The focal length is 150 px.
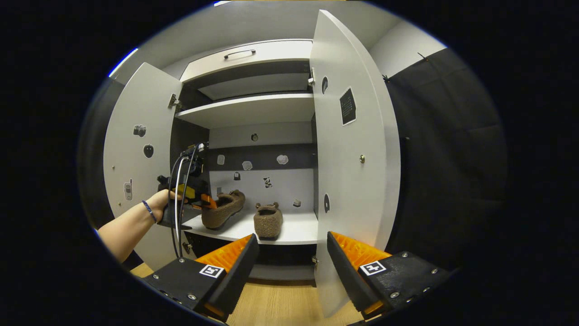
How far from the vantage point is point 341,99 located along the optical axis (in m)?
0.162

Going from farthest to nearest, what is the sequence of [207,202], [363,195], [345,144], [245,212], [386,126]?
[245,212] > [207,202] > [345,144] > [363,195] > [386,126]

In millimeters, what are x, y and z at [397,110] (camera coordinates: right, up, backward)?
(745, 440, -729)

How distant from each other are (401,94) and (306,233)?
3.758ft

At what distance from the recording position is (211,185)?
653mm

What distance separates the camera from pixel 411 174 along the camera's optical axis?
641mm

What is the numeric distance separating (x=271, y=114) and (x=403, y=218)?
981mm

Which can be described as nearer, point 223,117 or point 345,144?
point 345,144

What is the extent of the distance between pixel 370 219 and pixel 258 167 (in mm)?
588

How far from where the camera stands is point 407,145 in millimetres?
653

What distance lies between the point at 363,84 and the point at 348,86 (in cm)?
3.6

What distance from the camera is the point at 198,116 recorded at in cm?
43.6

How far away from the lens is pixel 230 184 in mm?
653

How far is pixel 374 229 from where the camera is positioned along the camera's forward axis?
97mm

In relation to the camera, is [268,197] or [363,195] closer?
[363,195]

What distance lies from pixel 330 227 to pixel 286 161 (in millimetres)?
457

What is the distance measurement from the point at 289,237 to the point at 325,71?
479 millimetres

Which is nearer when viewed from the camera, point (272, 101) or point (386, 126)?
point (386, 126)

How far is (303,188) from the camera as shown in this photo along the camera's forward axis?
65.4 cm

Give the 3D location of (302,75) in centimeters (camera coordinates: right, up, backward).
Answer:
(5.0, 41.4, -47.1)

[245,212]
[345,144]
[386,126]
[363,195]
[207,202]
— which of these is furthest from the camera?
[245,212]

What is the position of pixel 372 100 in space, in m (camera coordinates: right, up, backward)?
(0.069, 0.063, -0.095)

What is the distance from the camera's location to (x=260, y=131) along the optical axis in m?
0.648
